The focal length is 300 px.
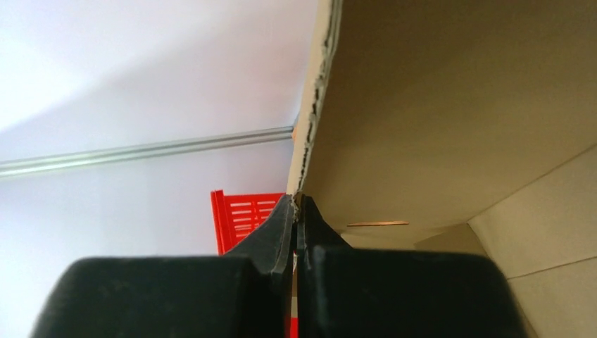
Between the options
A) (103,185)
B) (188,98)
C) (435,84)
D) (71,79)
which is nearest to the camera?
(435,84)

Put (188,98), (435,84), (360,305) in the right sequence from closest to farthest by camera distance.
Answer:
(360,305)
(435,84)
(188,98)

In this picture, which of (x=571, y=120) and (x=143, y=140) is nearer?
(x=571, y=120)

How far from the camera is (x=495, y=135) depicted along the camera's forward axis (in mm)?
177

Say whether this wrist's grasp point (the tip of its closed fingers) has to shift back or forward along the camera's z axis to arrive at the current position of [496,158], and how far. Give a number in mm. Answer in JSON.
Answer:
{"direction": "forward", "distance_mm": 49}

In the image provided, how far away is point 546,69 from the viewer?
0.139 m

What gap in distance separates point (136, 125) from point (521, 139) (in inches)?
29.13

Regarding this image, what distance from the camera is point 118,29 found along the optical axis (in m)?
0.435

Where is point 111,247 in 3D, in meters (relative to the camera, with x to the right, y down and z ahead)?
(-0.460, 0.201, 0.750)

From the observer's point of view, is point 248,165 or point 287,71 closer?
point 287,71

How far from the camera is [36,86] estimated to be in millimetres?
509

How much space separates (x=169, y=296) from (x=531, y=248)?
290 millimetres

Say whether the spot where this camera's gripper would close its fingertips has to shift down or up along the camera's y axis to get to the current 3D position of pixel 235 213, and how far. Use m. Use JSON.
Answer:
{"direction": "down", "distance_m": 0.065}

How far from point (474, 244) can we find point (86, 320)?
0.329m

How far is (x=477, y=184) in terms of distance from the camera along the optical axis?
0.228 m

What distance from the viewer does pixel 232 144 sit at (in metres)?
0.889

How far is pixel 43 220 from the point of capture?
73.8cm

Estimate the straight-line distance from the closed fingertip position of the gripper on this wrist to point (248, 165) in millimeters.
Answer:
750

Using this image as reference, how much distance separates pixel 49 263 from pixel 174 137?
1.371ft

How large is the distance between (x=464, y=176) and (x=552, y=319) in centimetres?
13.1

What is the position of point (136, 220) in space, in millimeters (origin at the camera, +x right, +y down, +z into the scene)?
(-412, 139, 780)

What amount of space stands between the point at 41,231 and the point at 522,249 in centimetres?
94.5

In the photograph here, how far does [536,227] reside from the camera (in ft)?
0.758

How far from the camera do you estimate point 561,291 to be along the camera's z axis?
217 millimetres

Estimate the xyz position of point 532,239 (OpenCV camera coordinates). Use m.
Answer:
(0.186, 0.057, 0.235)

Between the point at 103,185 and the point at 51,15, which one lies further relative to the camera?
the point at 103,185

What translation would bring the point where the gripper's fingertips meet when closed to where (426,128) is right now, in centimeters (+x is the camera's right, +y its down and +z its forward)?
(7.9, -3.9, 1.7)
